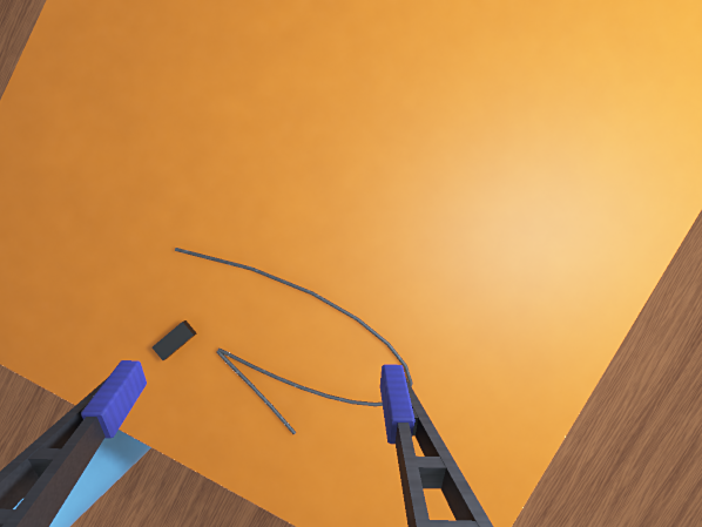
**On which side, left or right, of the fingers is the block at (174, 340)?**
left

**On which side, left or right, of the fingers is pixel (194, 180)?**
left

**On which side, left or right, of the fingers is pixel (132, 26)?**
left

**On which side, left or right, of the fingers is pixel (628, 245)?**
right

